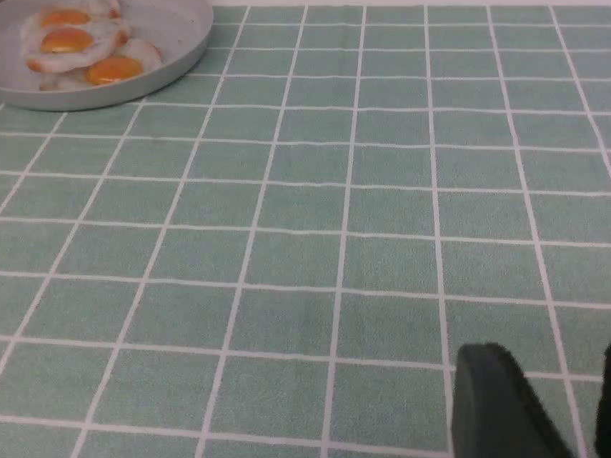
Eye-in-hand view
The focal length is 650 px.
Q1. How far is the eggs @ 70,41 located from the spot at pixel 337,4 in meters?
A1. Around 0.219 m.

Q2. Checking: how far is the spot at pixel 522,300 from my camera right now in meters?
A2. Around 0.305 m.

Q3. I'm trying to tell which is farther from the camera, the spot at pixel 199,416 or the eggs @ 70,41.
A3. The eggs @ 70,41.

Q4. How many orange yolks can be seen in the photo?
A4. Three

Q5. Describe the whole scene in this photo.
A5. A green surface with a grid of pale lines fills most of the view. In the top left corner, a round grey dish holds food with orange centres and white edges, partly cut off by the frame. Dark, blurry gripper parts show at the lower right.

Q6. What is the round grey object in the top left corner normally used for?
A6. Holding or serving food

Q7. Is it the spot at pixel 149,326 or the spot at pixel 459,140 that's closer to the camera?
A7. The spot at pixel 149,326.

